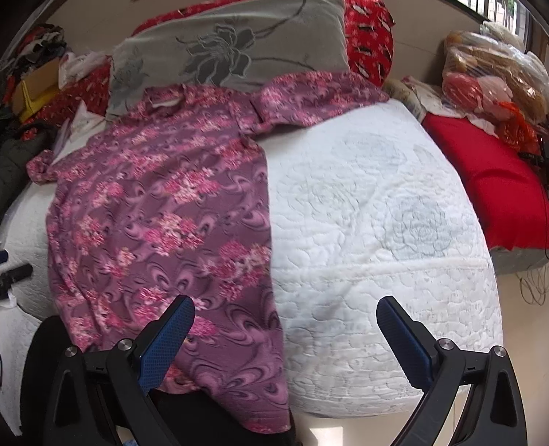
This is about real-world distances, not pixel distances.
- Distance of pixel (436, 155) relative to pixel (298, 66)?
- 12.5 inches.
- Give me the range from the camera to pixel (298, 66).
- 14.7 inches.
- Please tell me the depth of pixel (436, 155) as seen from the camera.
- 12.0 inches.
